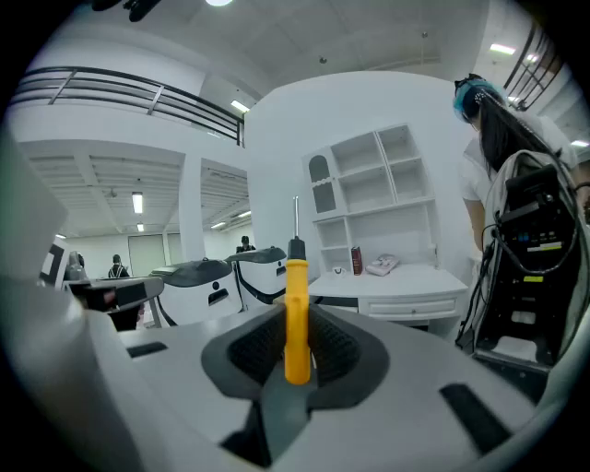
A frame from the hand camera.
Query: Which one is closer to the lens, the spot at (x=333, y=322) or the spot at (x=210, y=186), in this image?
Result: The spot at (x=333, y=322)
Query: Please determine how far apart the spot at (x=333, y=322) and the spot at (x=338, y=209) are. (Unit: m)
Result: 1.118 meters
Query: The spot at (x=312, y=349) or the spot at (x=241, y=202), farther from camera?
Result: The spot at (x=241, y=202)
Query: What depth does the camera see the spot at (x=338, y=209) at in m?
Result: 1.114 meters
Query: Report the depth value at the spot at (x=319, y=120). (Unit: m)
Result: 1.383 meters
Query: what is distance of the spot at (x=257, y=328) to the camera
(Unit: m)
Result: 0.070 meters
